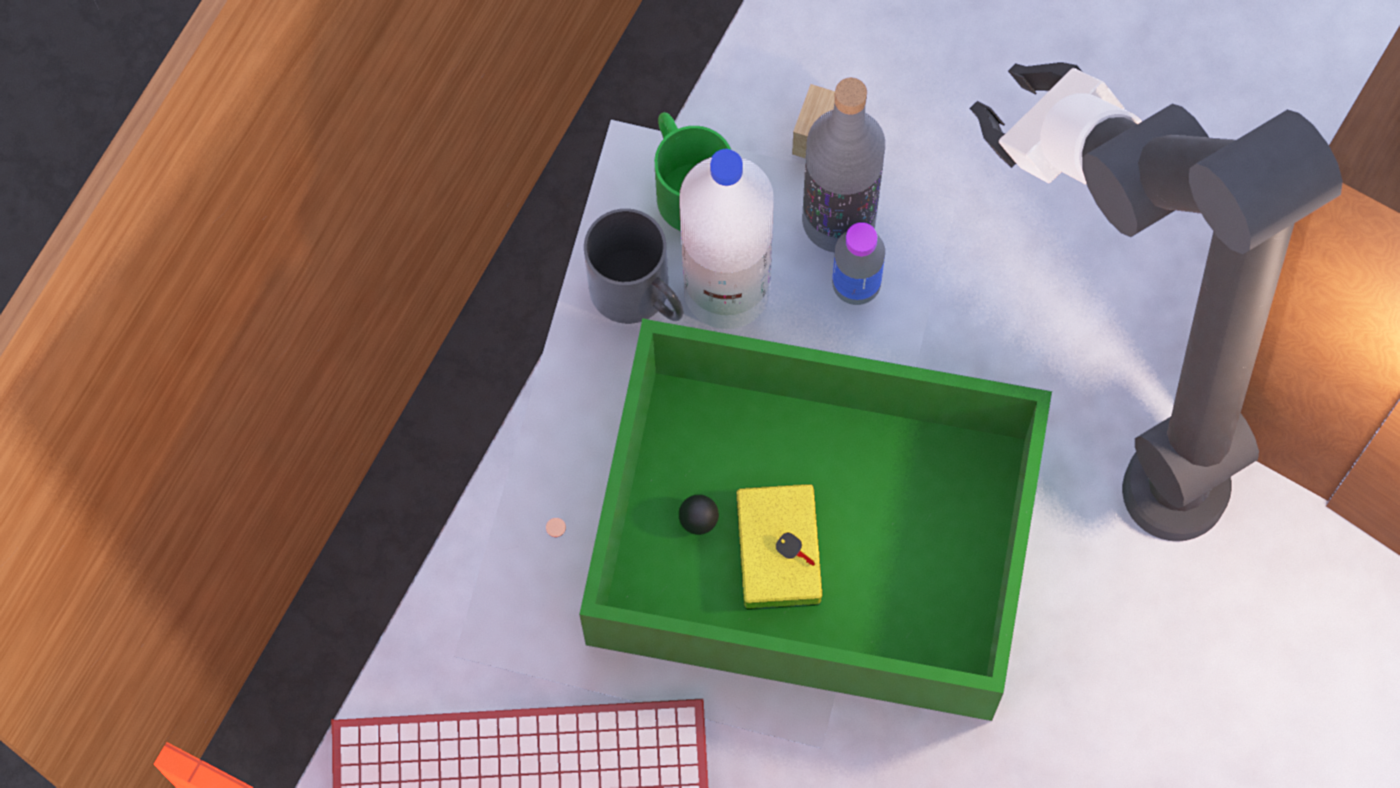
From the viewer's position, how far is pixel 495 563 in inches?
106.95

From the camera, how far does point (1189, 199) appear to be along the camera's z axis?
2184 mm

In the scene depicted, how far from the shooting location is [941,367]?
2780 mm

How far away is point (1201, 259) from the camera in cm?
281.5

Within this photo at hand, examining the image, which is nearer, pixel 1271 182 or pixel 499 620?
pixel 1271 182

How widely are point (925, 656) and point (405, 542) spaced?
107.5 cm

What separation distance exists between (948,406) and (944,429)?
0.187 ft

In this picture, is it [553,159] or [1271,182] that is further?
[553,159]

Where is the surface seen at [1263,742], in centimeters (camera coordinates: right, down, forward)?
(54.1, 33.4, 265.1)

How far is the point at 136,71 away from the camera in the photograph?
3.793 m

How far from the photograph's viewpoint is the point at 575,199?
3.723 m

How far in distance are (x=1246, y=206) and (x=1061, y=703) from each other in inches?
28.98

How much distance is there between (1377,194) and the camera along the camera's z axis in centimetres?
215.5

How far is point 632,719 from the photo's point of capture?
2.647 meters

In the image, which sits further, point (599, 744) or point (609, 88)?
point (609, 88)

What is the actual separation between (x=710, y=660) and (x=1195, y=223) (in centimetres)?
68.2

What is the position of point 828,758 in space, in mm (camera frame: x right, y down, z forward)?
(123, 350, 2650)
